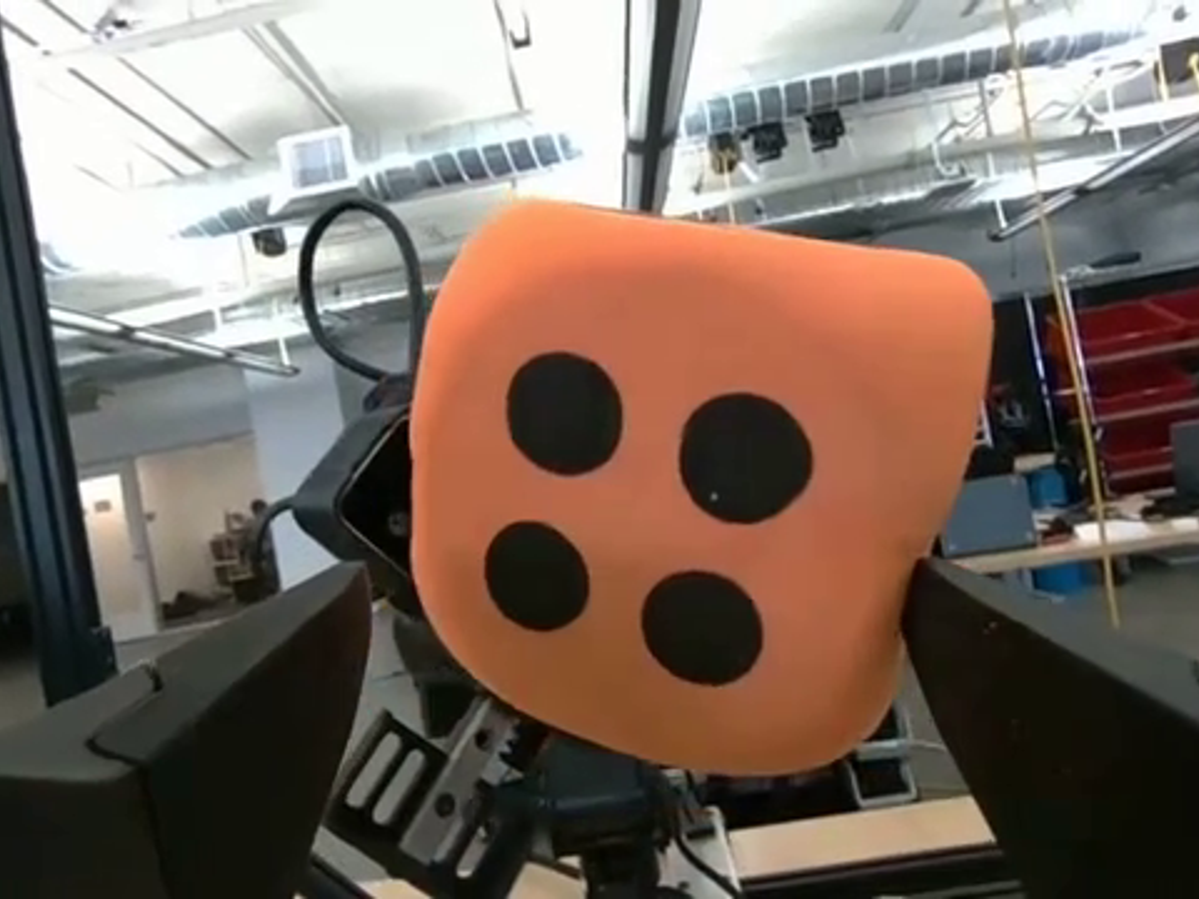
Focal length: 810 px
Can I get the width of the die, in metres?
Around 0.071 meters
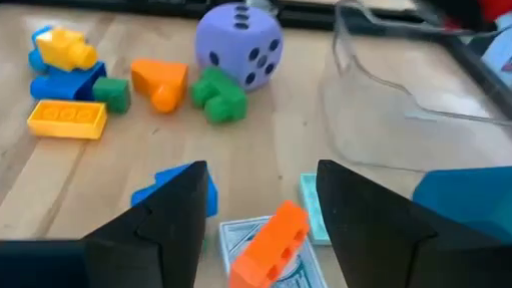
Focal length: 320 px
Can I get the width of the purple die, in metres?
Around 0.104 meters
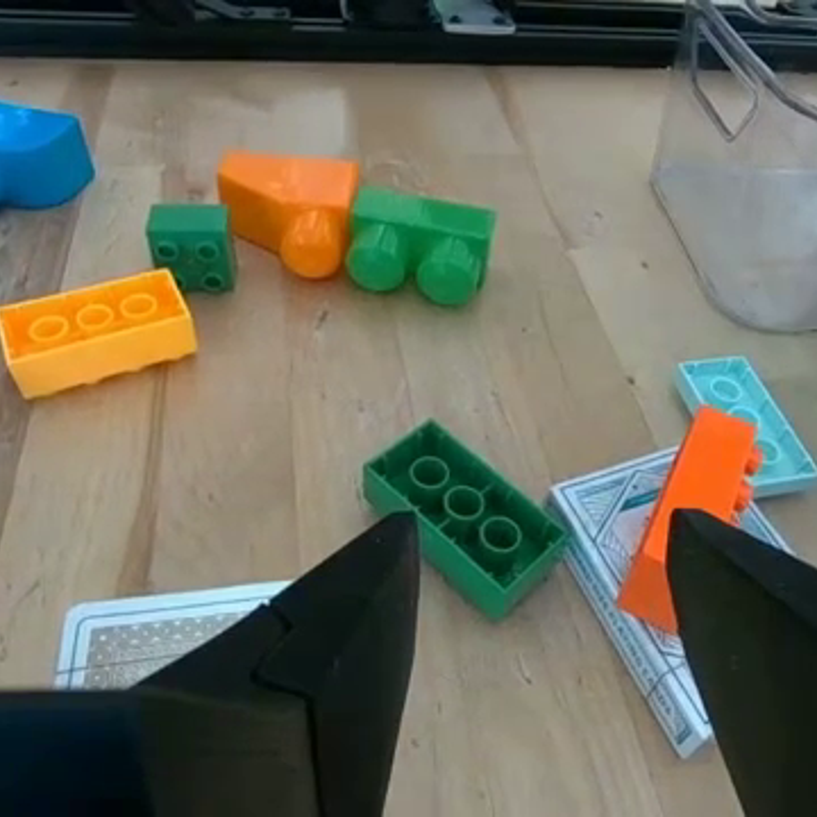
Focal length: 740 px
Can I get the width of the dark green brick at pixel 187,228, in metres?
Around 0.032 meters
